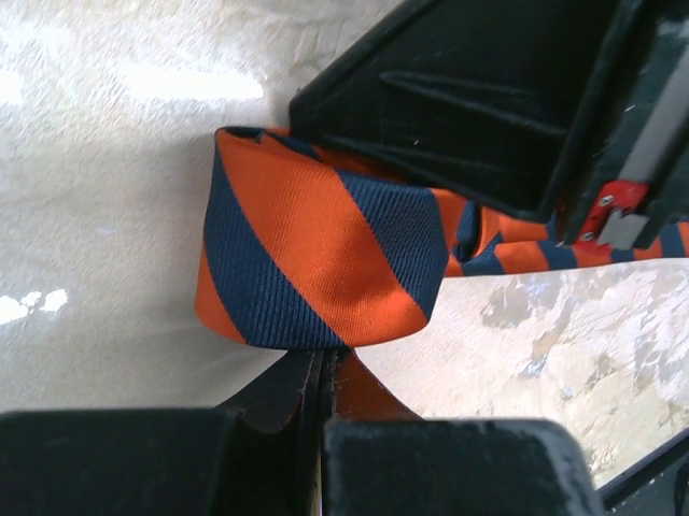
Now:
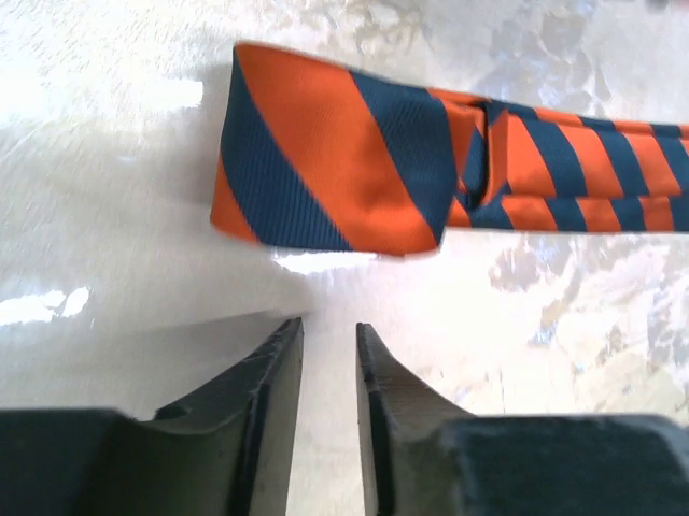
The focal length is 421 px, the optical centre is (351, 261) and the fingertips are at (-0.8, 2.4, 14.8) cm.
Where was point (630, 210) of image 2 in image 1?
[620, 243]
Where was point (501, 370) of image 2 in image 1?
[492, 403]
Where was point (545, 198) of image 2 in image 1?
[537, 240]
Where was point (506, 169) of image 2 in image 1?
[498, 222]
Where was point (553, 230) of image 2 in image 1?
[544, 269]
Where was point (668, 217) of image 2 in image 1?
[656, 245]
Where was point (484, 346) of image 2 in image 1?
[476, 382]
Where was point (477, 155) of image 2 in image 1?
[470, 213]
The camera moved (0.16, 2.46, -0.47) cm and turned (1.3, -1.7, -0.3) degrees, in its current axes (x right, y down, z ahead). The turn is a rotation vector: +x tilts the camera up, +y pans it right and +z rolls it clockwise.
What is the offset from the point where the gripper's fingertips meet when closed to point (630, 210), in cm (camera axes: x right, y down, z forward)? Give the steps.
Same point in image 1: (620, 243)
Lens distortion: small
Corrected for the turn = (620, 243) rotated by (-1.3, 1.7, 0.3) degrees = (638, 254)
Disparity in y = 254 - 210 = 44 px
Pixels from centre = 254 - 261 = -7 px
Depth = (focal length * move down - pixels from centre * move ahead) / disparity = (421 * 2.46 - (-7) * (-0.47)) / 44 = (1035.66 - 3.29) / 44 = 1032.37 / 44 = 23.5 cm
Right of the camera: about 15.7 cm
Down from the camera: about -2.9 cm
Offset = (right, down, depth) - fingertips = (15.7, -2.9, 23.5) - (-0.8, 2.4, 14.8) = (16.5, -5.3, 8.7) cm
Would closing now pinch that exact spot? no
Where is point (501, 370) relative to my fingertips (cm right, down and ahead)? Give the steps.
Same point in image 1: (492, 403)
Lens distortion: small
Corrected for the turn = (492, 403) rotated by (-1.3, 1.7, 0.3) degrees = (506, 416)
Disparity in y = 416 - 370 = 46 px
Pixels from centre = 416 - 261 = 155 px
Depth = (focal length * move down - pixels from centre * move ahead) / disparity = (421 * 2.46 - 155 * (-0.47)) / 46 = (1035.66 - (-72.85)) / 46 = 1108.51 / 46 = 24.1 cm
Right of the camera = (x - centre x) * depth / focal length = (501 - 351) * 24.1 / 421 = 8.6 cm
Down from the camera = (y - centre y) * depth / focal length = (370 - 261) * 24.1 / 421 = 6.2 cm
Offset = (right, down, depth) - fingertips = (8.6, 6.2, 24.1) - (-0.8, 2.4, 14.8) = (9.4, 3.8, 9.3) cm
Would closing now pinch that exact spot? no
